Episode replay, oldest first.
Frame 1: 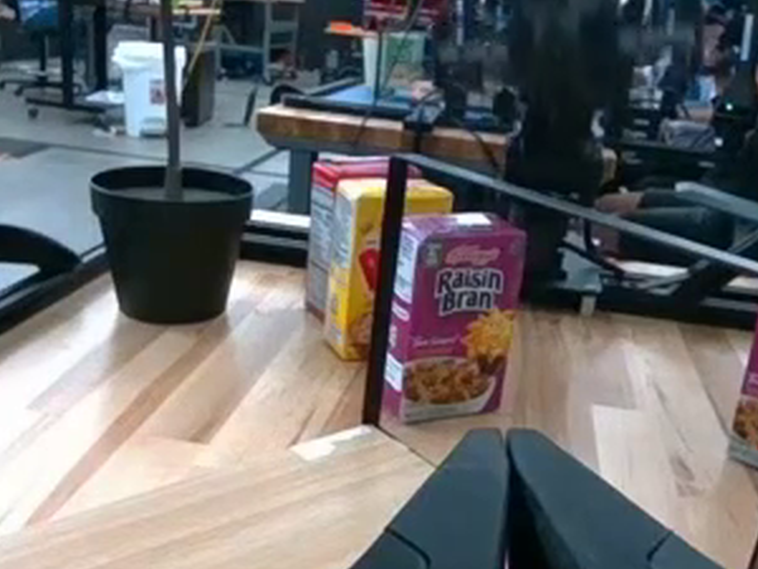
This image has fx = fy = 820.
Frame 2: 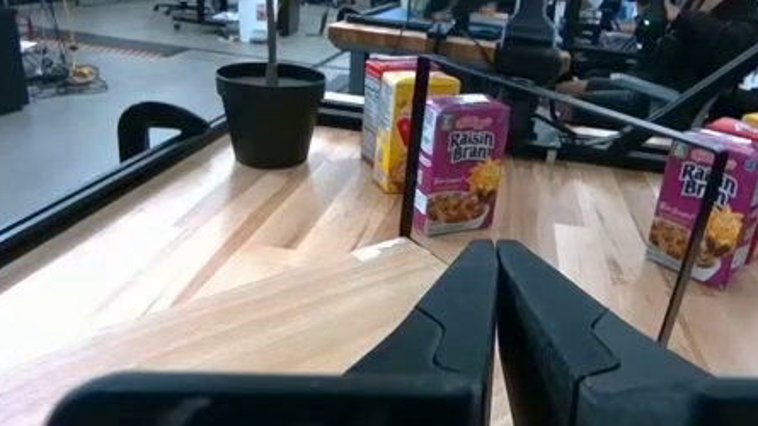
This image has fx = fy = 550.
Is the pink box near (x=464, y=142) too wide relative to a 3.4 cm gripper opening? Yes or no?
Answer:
Yes
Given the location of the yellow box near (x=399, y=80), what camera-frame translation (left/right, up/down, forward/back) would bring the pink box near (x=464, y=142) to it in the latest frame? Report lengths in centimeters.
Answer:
Left: 6.5 cm; up: 6.7 cm; forward: 6.8 cm
